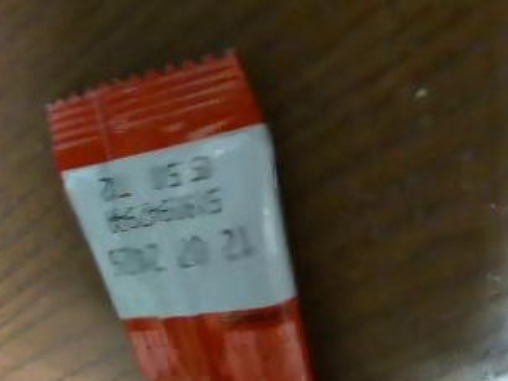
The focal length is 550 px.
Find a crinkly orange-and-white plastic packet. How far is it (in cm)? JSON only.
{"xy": [161, 141], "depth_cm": 7.0}
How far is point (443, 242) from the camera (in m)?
0.078
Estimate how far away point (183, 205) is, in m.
0.072
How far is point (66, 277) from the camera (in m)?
0.096
